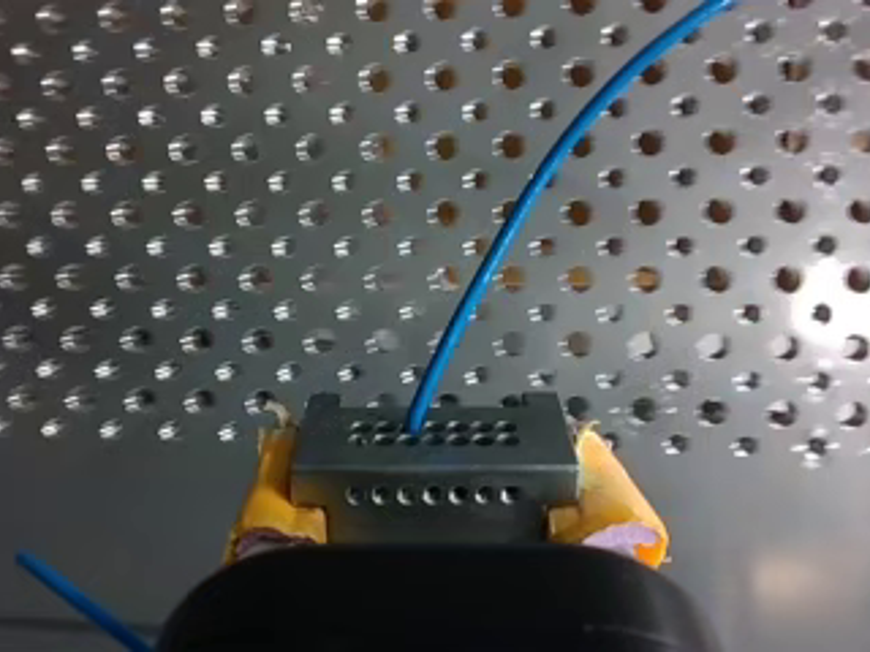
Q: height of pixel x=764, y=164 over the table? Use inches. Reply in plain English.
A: It's 0.0 inches up.
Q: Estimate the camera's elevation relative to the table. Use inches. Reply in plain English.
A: The camera is at 9.9 inches.
